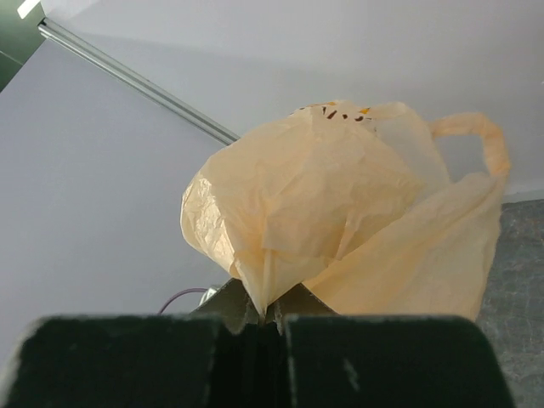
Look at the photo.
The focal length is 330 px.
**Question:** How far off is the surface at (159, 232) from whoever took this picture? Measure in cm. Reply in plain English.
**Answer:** I'd say 80 centimetres.

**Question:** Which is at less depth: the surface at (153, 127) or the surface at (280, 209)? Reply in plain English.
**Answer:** The surface at (280, 209), by the look of it.

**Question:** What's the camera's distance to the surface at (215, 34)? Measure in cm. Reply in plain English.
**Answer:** It's about 56 centimetres away.

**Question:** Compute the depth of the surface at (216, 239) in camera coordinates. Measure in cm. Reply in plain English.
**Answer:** It's about 10 centimetres away.

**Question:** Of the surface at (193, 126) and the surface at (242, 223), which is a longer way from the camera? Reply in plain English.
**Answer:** That's the surface at (193, 126).

